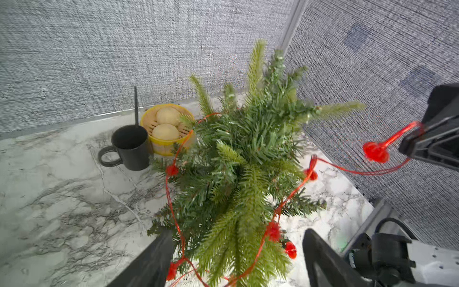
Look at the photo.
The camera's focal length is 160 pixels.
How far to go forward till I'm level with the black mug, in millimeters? Still 335 millimetres.
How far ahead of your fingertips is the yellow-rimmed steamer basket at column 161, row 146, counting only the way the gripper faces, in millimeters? 356 millimetres from the fingertips.
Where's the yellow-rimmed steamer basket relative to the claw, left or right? Left!
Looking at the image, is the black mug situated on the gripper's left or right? For the black mug, it's left.
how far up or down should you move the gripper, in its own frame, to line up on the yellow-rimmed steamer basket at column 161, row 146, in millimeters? The gripper should go 122 millimetres down.
